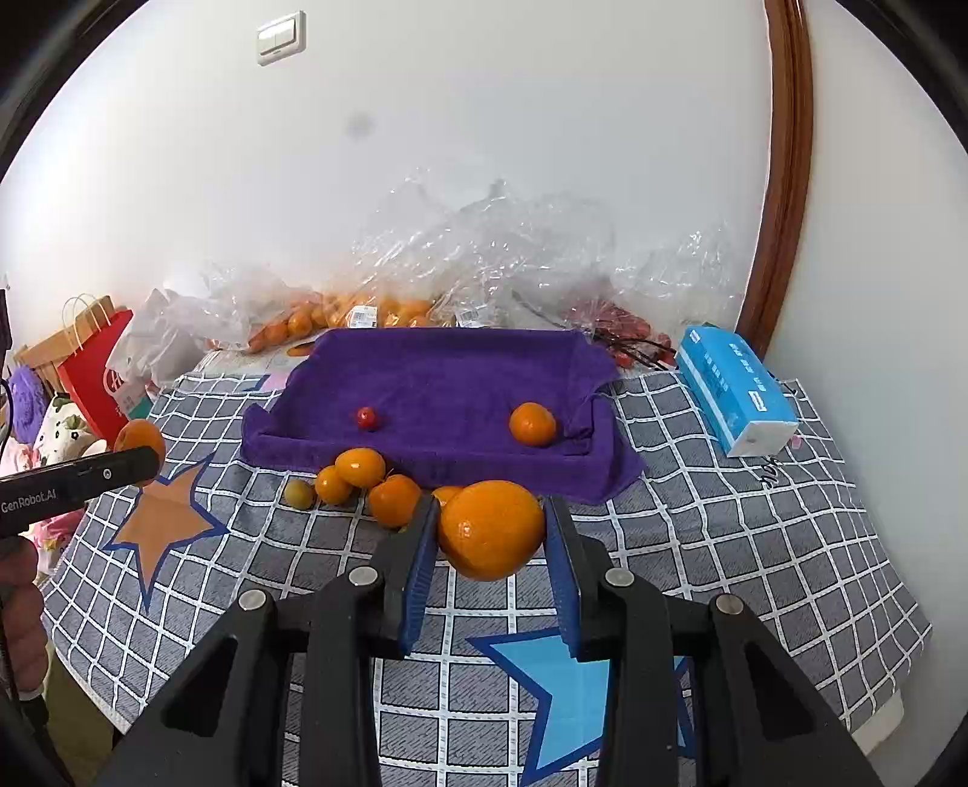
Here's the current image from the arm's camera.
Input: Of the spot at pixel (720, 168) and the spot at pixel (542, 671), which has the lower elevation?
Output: the spot at pixel (542, 671)
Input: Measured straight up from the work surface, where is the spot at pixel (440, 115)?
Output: 300 mm
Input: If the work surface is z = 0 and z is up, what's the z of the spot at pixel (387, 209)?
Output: 171 mm
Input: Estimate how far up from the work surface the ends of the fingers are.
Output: 138 mm
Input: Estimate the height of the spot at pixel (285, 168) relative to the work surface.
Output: 262 mm
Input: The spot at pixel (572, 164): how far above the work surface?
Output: 222 mm
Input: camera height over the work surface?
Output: 250 mm
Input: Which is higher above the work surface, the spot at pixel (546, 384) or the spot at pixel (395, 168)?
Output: the spot at pixel (395, 168)
